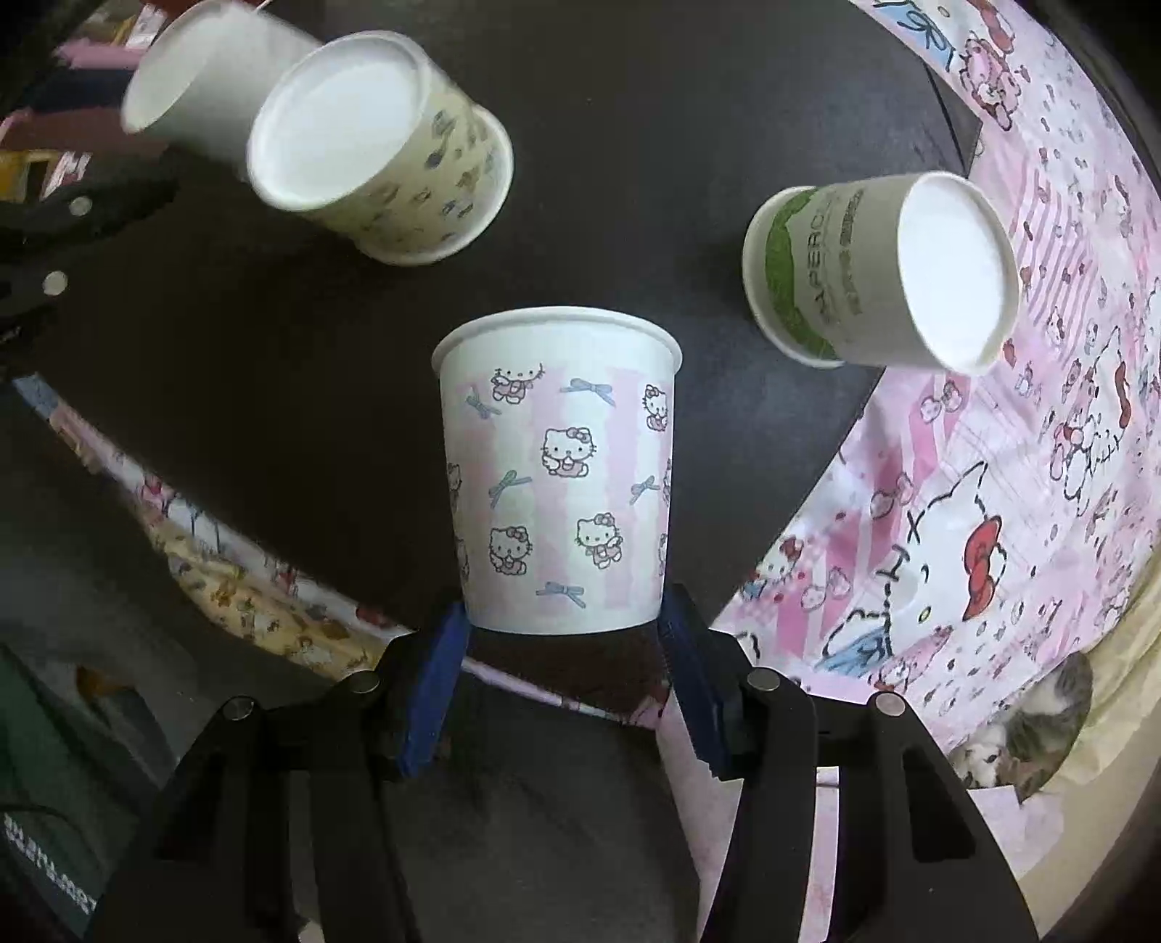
I'm trying to tell which is farther from the camera, the Hello Kitty cloth at x=925, y=584 or the kitty-print cup at x=364, y=142. Use a full sentence.
Given the Hello Kitty cloth at x=925, y=584 and the kitty-print cup at x=364, y=142, the farther one from the lens is the Hello Kitty cloth.
Would the Hello Kitty paper cup at x=558, y=400 go between two walls 3 cm apart?
nope
